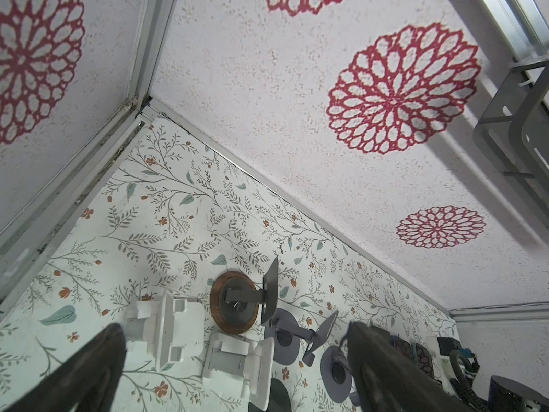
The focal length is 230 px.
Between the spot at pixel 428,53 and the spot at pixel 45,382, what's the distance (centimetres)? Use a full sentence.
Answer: The straight-line distance between the spot at pixel 428,53 and the spot at pixel 45,382 is 48.5 cm.
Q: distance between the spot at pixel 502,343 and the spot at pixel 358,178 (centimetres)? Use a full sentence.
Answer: The spot at pixel 358,178 lies at a distance from the spot at pixel 502,343 of about 73.7 cm.
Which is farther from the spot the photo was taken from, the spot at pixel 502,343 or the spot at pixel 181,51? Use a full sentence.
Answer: Comparing the spot at pixel 502,343 with the spot at pixel 181,51, the object at greater depth is the spot at pixel 502,343.
